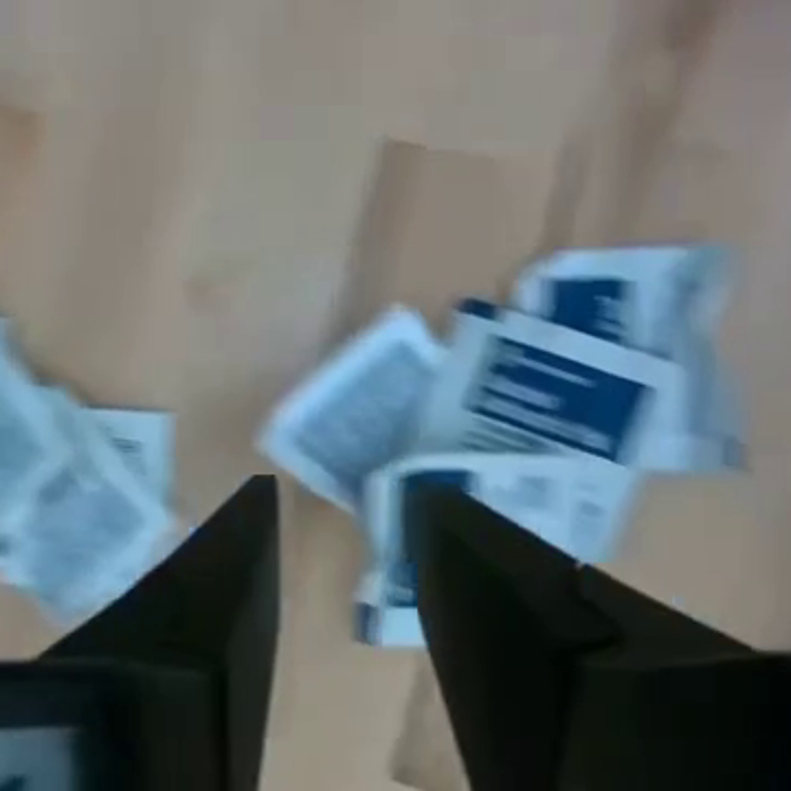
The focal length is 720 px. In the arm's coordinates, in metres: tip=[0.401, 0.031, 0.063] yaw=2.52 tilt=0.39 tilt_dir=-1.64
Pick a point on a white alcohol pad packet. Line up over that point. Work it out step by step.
White alcohol pad packet: at (341, 427)
Spot straight below the gripper: (389, 465)
Offset right in the picture: about -0.011 m
Offset up in the picture: about 0.009 m
Picture right, in the arm's axes = (cos(yaw), sin(yaw)) = (cos(2.52), sin(2.52)) = (-0.813, 0.582)
Picture up, in the arm's axes = (-sin(yaw), cos(yaw)) = (-0.582, -0.813)
Move = offset right * picture right + offset up * picture up = -0.011 * (-0.813, 0.582) + 0.009 * (-0.582, -0.813) = (0.004, -0.014) m
Target = tip + move = (0.401, 0.031) + (0.004, -0.014) = (0.405, 0.017) m
Distance to move = sqrt(0.004^2 + (-0.014)^2) = 0.015 m
Lined up to begin with (within 0.02 m)? 0.015 < 0.02, so yes
